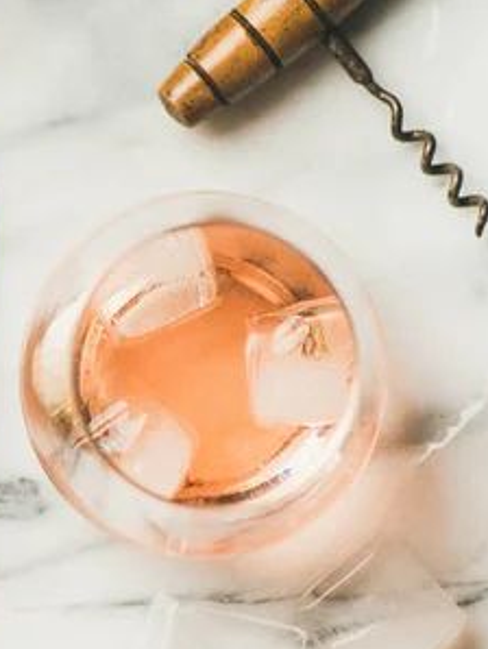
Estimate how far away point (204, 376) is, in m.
0.67
